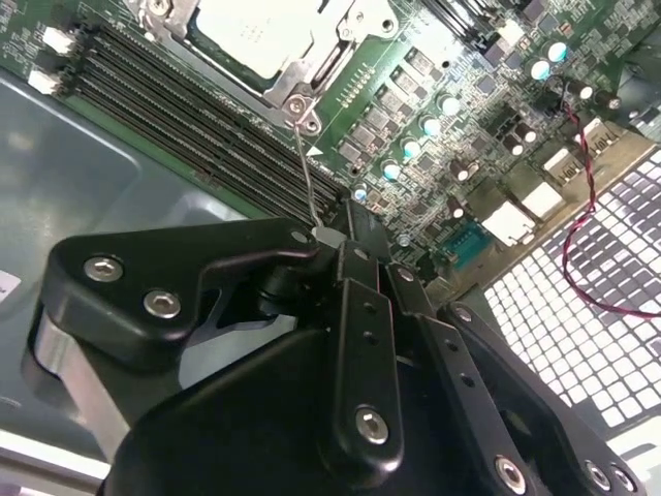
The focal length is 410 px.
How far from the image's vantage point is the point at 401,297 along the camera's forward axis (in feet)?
0.37

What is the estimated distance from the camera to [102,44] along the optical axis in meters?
0.18

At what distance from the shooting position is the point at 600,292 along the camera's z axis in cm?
16.2

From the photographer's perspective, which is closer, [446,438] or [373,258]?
[446,438]

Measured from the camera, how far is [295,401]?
6.9 cm

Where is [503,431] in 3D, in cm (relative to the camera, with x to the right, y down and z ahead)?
(3.2, 3.4, 7.4)

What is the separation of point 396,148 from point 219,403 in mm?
174

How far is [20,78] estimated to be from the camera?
19.1 cm

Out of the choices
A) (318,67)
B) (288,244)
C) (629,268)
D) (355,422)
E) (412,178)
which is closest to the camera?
(355,422)

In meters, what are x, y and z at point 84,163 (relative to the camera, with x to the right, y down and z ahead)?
(-0.124, -0.042, 0.205)

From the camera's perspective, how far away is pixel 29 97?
0.19m

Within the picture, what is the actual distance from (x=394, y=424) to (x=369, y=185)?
0.559 feet

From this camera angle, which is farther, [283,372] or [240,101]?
[240,101]

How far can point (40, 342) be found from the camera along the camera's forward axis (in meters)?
0.07

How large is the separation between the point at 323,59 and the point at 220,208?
0.10 meters

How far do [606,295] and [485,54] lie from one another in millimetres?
110

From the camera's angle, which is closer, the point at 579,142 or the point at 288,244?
the point at 288,244

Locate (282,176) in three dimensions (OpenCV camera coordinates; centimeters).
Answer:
(-2.5, -3.7, 21.8)

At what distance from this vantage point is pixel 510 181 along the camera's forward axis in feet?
0.70

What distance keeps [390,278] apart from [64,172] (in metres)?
0.18

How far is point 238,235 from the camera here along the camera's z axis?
99 mm

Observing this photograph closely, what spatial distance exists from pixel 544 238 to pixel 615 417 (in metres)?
0.09

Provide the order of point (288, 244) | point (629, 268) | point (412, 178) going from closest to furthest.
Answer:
point (288, 244)
point (629, 268)
point (412, 178)
